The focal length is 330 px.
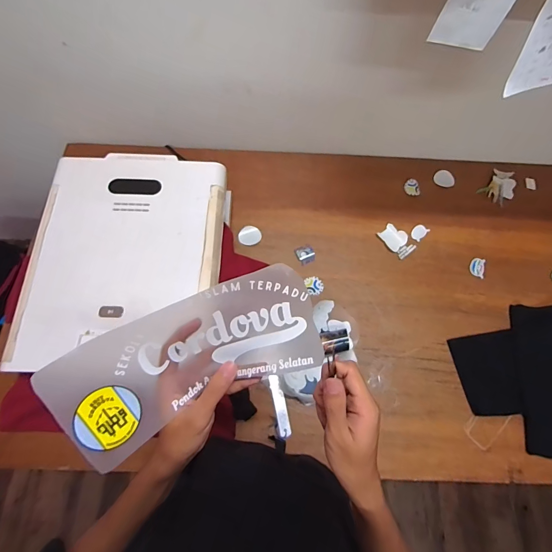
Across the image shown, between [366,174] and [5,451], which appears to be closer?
[5,451]

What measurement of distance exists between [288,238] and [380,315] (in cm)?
32.8

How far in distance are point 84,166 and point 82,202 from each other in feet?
0.329

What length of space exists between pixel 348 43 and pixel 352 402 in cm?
91.9

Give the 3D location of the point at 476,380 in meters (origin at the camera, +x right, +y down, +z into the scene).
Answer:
(0.497, 0.259, 0.808)

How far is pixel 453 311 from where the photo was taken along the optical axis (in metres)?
0.869

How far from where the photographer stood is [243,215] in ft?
3.116

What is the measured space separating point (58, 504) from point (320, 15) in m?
1.953

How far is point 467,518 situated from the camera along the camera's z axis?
138.9cm

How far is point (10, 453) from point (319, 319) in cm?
75.8

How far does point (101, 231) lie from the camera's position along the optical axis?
727mm

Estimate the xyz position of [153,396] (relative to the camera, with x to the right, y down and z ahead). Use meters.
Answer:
(-0.117, 0.116, 0.311)

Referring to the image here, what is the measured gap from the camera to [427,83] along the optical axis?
0.897 metres

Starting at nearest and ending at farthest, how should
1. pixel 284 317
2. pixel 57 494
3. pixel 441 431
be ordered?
pixel 284 317 → pixel 441 431 → pixel 57 494

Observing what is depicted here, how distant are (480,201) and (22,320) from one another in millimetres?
1227

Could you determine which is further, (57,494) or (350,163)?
(57,494)

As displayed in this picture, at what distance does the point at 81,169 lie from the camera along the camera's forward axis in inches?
30.42

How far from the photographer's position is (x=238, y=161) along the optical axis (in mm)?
1049

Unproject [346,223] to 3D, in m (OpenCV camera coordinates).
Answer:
(0.209, -0.154, 0.959)

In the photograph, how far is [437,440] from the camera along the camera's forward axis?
0.760m

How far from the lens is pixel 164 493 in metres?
0.356

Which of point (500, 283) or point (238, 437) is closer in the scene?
point (238, 437)

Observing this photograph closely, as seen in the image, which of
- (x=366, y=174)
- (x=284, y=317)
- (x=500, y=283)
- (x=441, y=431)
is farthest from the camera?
(x=366, y=174)
